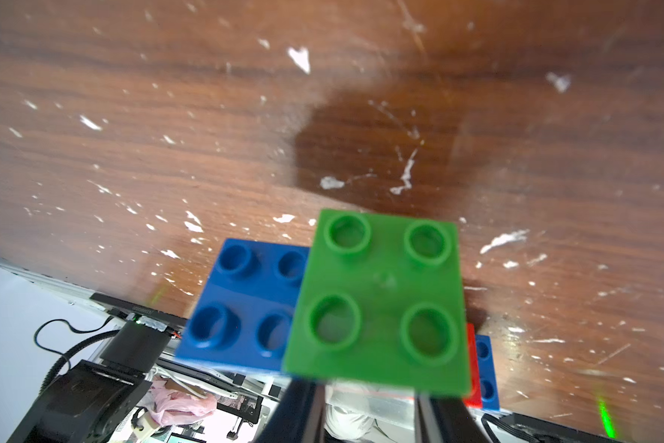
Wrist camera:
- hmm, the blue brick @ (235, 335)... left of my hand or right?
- Left.
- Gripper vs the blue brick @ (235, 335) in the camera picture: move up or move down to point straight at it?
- Up.
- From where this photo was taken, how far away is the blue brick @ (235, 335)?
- 6.0 cm.
